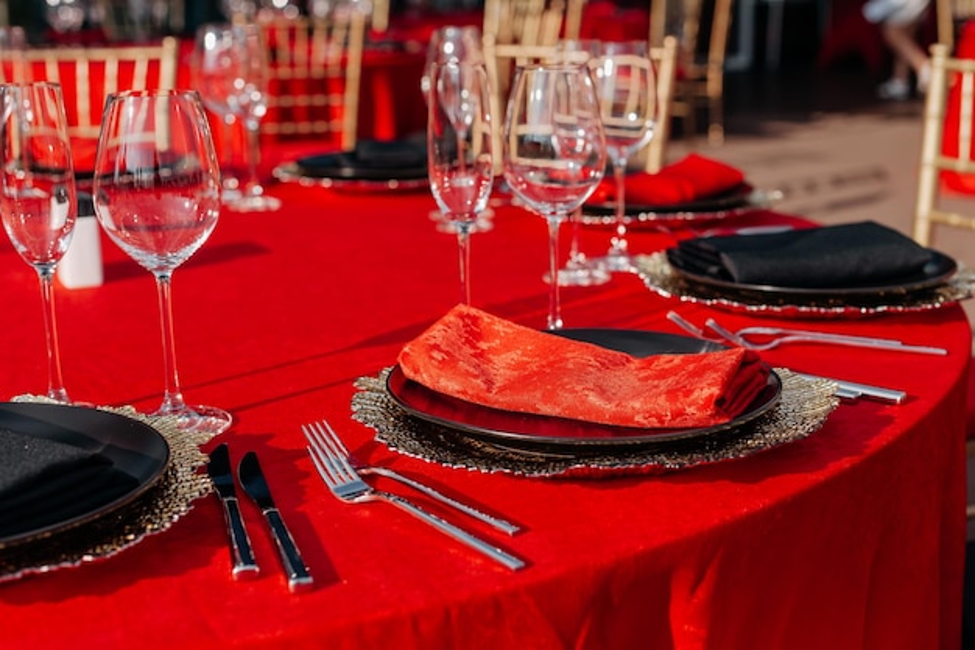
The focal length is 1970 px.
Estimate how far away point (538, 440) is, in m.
1.25
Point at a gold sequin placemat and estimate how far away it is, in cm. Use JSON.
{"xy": [591, 462], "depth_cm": 125.8}
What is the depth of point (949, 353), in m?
1.54
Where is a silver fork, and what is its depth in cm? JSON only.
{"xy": [798, 337], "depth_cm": 157.3}
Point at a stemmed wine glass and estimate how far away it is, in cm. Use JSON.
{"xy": [159, 206], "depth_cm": 132.9}
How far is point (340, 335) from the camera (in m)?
1.65
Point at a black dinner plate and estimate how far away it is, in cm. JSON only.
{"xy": [561, 426], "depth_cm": 130.2}
